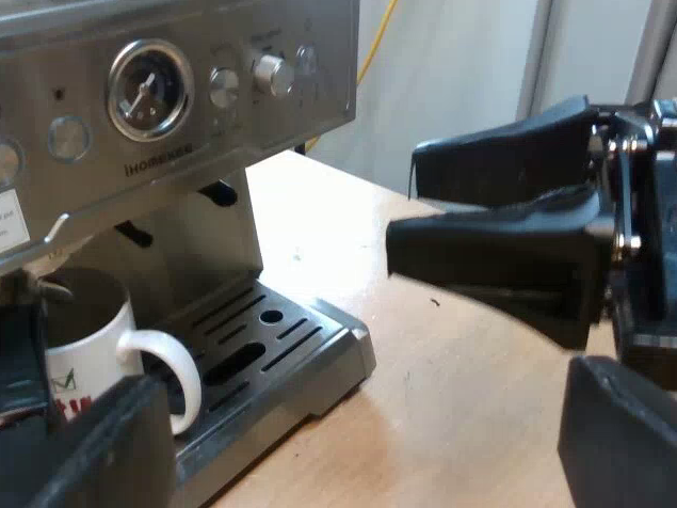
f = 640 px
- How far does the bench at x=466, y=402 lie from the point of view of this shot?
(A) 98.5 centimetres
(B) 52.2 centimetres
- B
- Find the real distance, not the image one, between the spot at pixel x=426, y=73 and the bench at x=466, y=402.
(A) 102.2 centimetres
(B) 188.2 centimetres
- A
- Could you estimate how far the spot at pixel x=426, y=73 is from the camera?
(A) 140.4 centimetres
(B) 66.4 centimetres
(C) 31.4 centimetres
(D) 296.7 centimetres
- A
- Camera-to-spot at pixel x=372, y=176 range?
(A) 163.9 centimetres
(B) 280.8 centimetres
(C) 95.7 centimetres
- A
